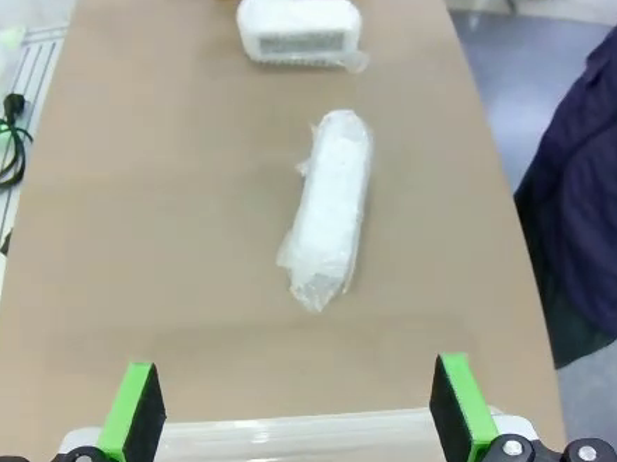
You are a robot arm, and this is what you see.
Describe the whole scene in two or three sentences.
A brown work surface holds a long white item in clear plastic wrapping, with another white plastic-wrapped item beyond it. Two black and green gripper fingers reach in at the bottom, near a clear plastic item. Dark clothing is visible on the right, and a black cable lies at the left edge.
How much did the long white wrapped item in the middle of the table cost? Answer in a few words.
Can't tell from the photo.
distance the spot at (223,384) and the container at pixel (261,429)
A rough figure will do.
That's roughly 6 centimeters.
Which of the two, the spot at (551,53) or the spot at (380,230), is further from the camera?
I'd go with the spot at (551,53).
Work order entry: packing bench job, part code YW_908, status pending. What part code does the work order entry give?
YW_908
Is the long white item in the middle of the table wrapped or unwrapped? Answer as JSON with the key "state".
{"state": "wrapped"}
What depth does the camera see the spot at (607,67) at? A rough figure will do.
50 centimeters.
